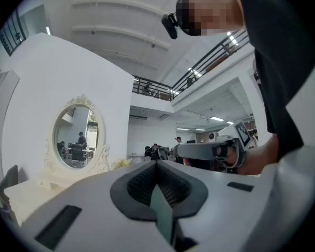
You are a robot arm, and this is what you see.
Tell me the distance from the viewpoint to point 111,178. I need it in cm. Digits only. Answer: 6.3
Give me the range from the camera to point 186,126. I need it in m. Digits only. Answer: 5.181
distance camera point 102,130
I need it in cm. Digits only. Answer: 60.5
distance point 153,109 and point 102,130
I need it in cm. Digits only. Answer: 242.6
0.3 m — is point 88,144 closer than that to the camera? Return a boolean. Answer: False
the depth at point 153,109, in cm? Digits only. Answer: 291.8
